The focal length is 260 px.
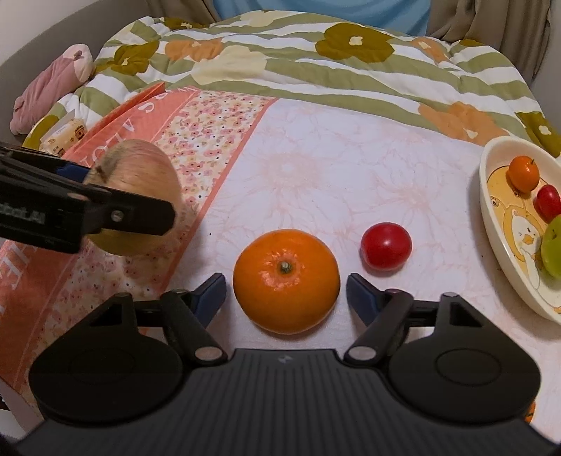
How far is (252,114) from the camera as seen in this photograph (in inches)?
10.52

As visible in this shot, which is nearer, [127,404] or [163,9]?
[127,404]

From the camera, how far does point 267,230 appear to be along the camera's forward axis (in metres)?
0.191

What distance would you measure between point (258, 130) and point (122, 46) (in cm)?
109.3

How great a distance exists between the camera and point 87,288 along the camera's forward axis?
16.7cm

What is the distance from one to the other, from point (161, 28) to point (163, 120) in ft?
3.581

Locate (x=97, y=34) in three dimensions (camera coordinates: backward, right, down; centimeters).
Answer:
(-74.2, -86.4, -84.8)

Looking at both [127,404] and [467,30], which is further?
[467,30]

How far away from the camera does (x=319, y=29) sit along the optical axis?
2.522 ft

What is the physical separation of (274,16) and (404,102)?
0.755m

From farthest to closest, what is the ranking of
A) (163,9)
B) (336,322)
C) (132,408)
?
(163,9) > (336,322) > (132,408)

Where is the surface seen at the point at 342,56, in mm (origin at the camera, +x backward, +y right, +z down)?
(-683, 181, -499)

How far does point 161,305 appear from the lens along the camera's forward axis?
8.2 cm

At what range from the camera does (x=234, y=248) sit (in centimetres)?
18.5

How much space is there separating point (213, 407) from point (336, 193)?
0.183 m

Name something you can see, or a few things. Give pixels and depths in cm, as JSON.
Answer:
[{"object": "bowl", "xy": [491, 210], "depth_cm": 14.5}, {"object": "apple", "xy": [140, 164], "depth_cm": 12.6}]

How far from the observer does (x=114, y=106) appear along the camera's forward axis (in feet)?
2.188

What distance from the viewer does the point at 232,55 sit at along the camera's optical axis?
743 millimetres
